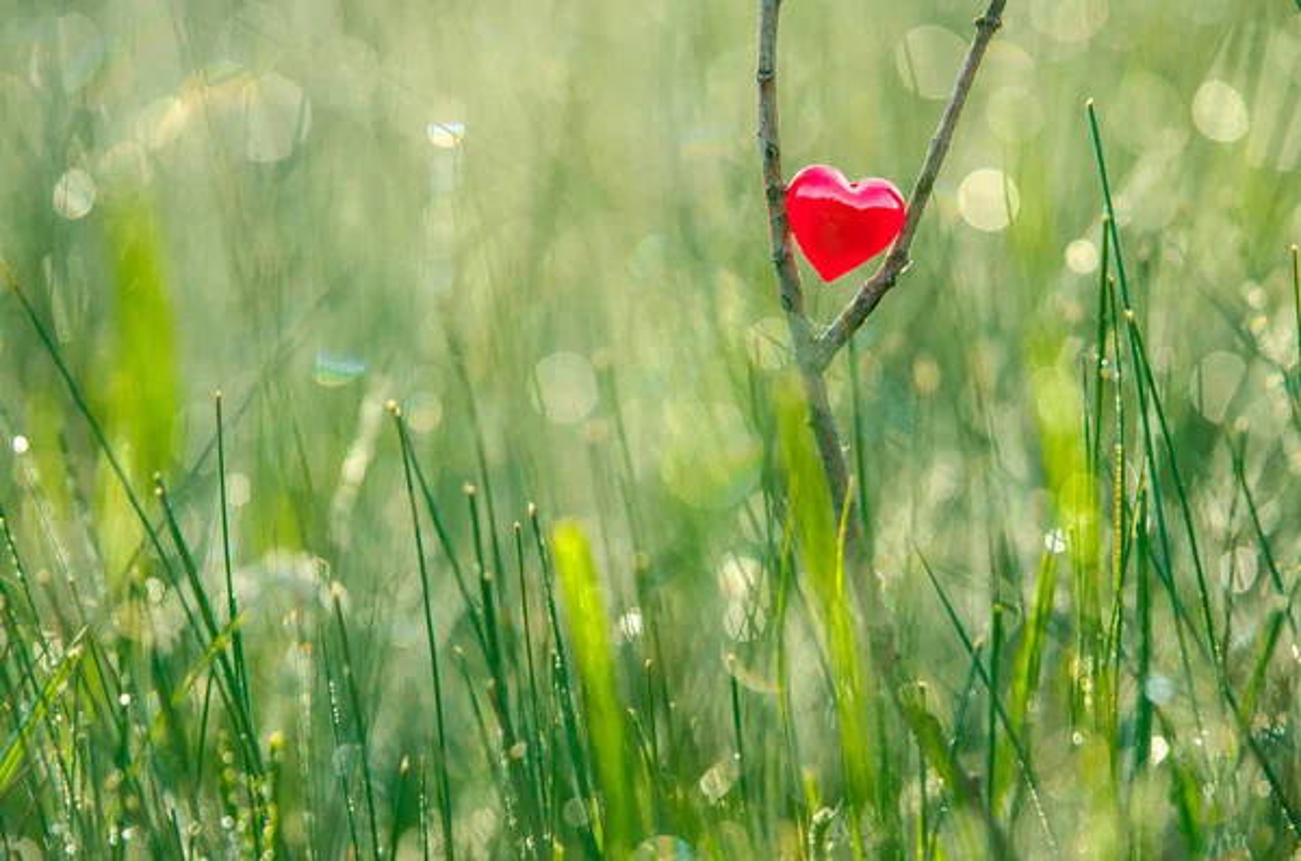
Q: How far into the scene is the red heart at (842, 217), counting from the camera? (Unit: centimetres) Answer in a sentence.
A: The red heart at (842, 217) appears at a camera distance of 43.0 cm.
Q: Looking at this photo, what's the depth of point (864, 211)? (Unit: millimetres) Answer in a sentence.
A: Relative to the camera, point (864, 211) sits at a depth of 429 mm.
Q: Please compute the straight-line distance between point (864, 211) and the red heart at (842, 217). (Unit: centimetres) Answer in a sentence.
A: Point (864, 211) and the red heart at (842, 217) sit about 0.4 cm from each other.
